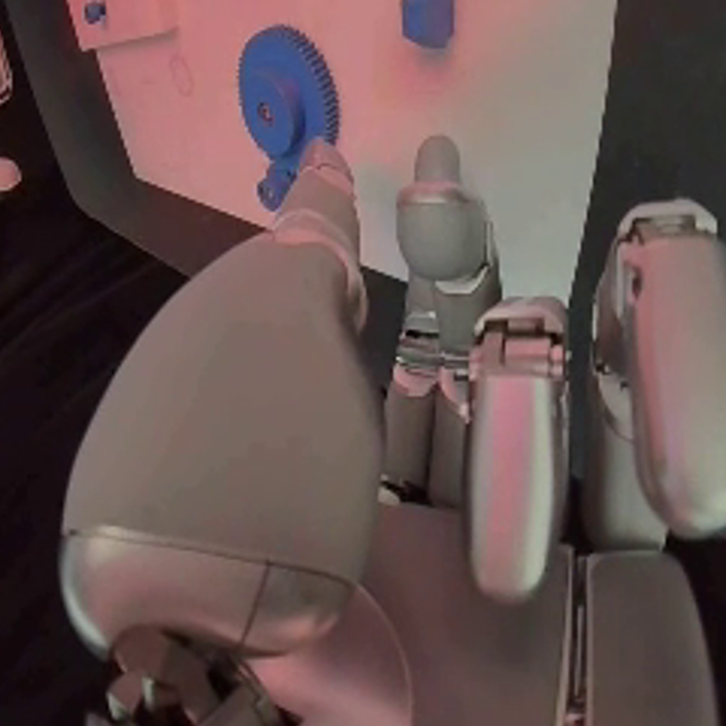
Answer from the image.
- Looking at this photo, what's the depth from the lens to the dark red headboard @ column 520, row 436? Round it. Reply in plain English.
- This photo doesn't show any dark red headboard.
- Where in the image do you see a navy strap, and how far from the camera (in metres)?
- I don't see the navy strap anywhere in the frame.
